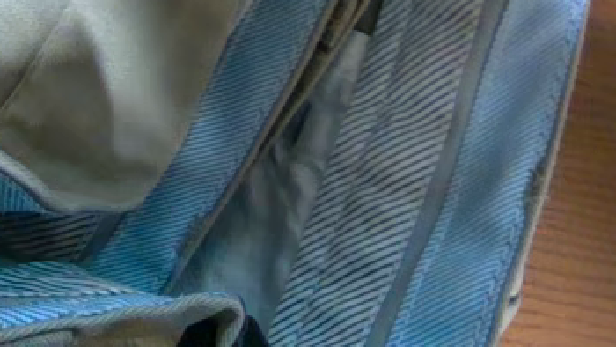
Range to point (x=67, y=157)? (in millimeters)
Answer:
144 mm
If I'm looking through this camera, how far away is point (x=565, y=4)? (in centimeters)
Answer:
18.4 cm
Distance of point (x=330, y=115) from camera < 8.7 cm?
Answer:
nope
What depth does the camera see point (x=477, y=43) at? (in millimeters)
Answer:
188 mm
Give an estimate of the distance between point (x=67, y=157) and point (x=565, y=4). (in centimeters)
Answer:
15.4 cm
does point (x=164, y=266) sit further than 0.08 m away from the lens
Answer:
yep
